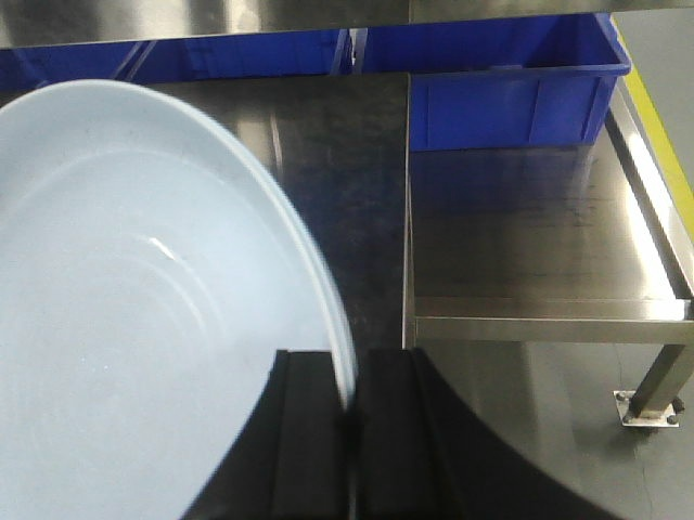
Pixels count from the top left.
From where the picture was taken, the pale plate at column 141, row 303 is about 0.178 m away.
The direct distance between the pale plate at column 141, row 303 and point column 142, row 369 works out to 0.022 m.
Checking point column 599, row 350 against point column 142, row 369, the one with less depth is point column 142, row 369.
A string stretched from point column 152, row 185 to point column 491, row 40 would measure 1.247 m.
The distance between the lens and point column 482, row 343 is 1.129 m.
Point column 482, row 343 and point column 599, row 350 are 0.225 m apart.
